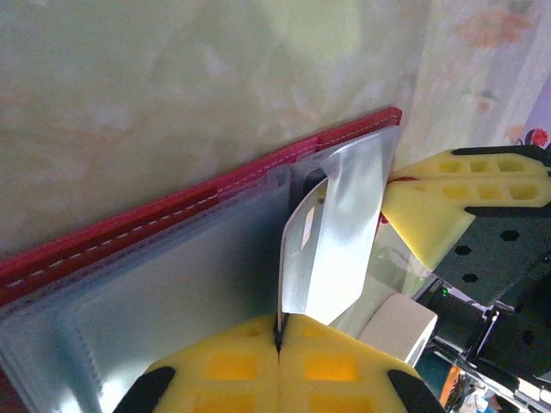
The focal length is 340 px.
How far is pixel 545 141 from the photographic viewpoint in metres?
0.609

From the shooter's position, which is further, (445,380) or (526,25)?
(445,380)

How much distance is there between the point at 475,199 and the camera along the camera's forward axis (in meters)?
0.135

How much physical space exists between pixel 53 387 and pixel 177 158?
0.166ft

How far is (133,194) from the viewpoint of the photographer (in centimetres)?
6.7

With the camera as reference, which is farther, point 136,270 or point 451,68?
point 451,68

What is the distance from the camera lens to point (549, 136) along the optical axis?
23.76 inches

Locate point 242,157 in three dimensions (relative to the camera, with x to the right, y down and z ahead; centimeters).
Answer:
(-0.8, -1.2, 8.6)

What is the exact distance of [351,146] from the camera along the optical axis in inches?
4.56

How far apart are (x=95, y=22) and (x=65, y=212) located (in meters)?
0.031

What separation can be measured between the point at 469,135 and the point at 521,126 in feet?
1.086

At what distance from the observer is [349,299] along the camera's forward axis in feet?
0.562

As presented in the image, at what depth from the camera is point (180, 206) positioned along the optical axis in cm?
7.7

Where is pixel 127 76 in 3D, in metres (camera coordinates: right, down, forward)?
(-0.025, -0.022, 0.057)

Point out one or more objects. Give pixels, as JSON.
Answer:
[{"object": "clear sleeve", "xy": [331, 233]}]

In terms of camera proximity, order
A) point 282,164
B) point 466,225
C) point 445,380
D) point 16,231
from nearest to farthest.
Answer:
point 16,231 < point 282,164 < point 466,225 < point 445,380

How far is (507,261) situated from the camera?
13.5cm

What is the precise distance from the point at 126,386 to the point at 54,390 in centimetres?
1.6
